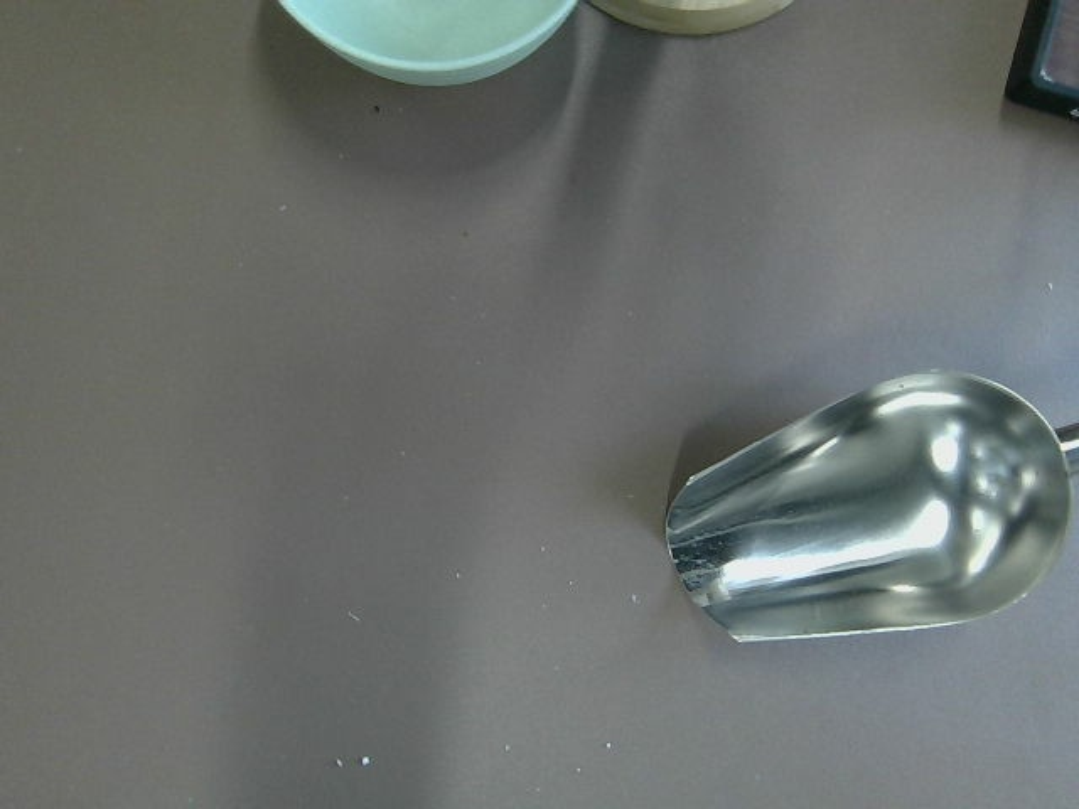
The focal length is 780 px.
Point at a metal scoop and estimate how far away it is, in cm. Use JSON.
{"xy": [877, 504], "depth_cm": 31.3}
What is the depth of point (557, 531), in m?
0.33
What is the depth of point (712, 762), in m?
0.33
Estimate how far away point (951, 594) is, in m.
0.31
